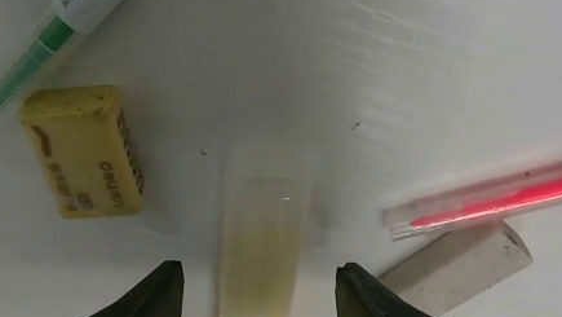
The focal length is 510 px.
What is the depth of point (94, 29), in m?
0.12
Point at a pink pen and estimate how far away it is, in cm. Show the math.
Pixel: (507, 197)
Endpoints: (526, 173), (534, 208)
Span in the image = sqrt((534 - 526)**2 + (208 - 173)**2) = 36 px
Actual span ~ 1.0 cm
Depth = focal length * actual span / span in the image = 510 * 1.0 / 36 = 14.2 cm
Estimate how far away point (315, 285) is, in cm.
17.4
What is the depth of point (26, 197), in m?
0.15
